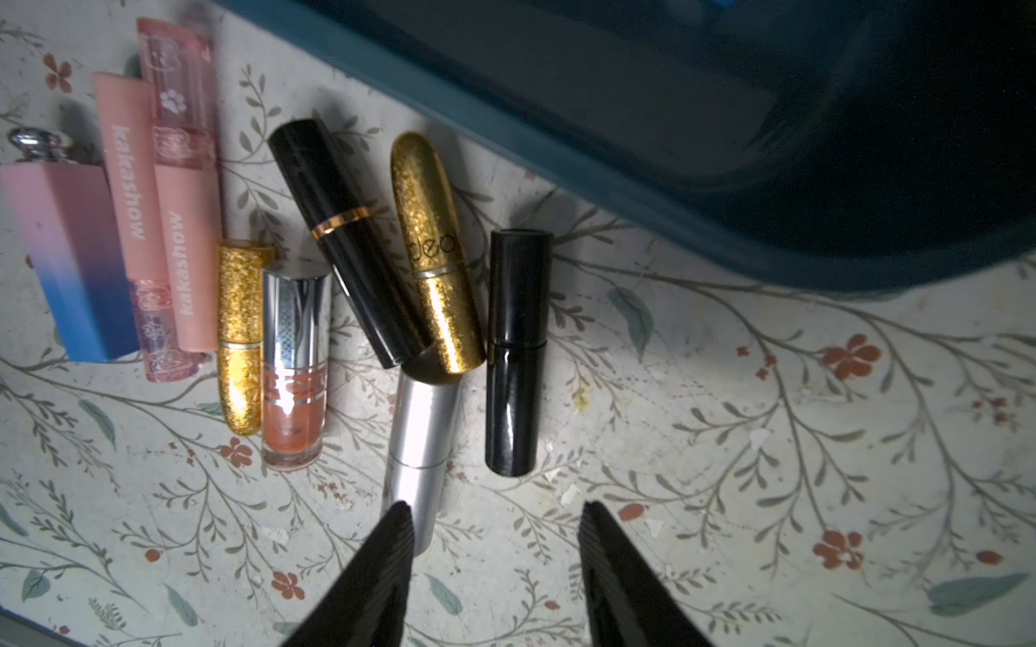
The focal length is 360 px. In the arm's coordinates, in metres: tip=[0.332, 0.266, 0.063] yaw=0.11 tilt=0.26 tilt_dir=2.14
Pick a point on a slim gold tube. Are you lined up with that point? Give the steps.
Slim gold tube: at (426, 210)
Going straight down, the gripper lands at: (516, 447)
Error right in the picture ≈ -0.028 m
Error up in the picture ≈ 0.076 m
Picture right, in the arm's axes = (cos(yaw), sin(yaw)) = (cos(0.11), sin(0.11)) = (0.994, 0.110)
Picture up, in the arm's axes = (-sin(yaw), cos(yaw)) = (-0.110, 0.994)
Move = error right * picture right + error up * picture up = -0.028 * (0.994, 0.110) + 0.076 * (-0.110, 0.994) = (-0.036, 0.072) m
New position = tip + move = (0.332, 0.266) + (-0.036, 0.072) = (0.296, 0.338) m
Distance to move = sqrt((-0.036)^2 + 0.072^2) = 0.080 m
Lined up (within 0.02 m)? 0.080 >= 0.02, so no
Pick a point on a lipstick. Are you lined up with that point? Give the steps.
Lipstick: at (519, 248)
Going straight down, the gripper lands at: (516, 447)
Error right in the picture ≈ 0.000 m
Error up in the picture ≈ 0.064 m
Picture right, in the arm's axes = (cos(yaw), sin(yaw)) = (cos(0.11), sin(0.11)) = (0.994, 0.110)
Picture up, in the arm's axes = (-sin(yaw), cos(yaw)) = (-0.110, 0.994)
Move = error right * picture right + error up * picture up = 0.000 * (0.994, 0.110) + 0.064 * (-0.110, 0.994) = (-0.007, 0.064) m
New position = tip + move = (0.332, 0.266) + (-0.007, 0.064) = (0.325, 0.330) m
Distance to move = sqrt((-0.007)^2 + 0.064^2) = 0.064 m
Lined up (within 0.02 m)? 0.064 >= 0.02, so no
